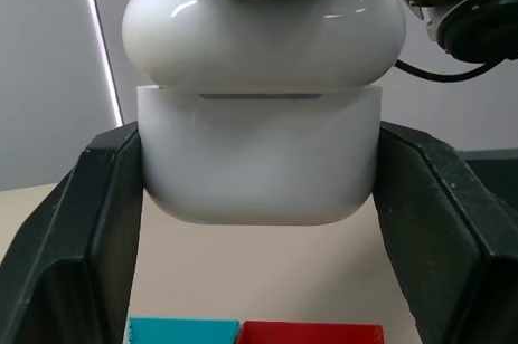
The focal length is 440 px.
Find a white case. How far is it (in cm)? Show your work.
Pixel: (260, 113)
Opposite edges: (136, 100), (380, 101)
Apparent size = sqrt((380 - 136)^2 + (101 - 100)^2) = 244 px
True size ≈ 4.7 cm
Depth = focal length * true size / apparent size = 440 * 4.7 / 244 = 8.5 cm
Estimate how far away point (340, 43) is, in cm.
7.1
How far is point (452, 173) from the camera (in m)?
0.069
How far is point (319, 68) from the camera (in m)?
0.074
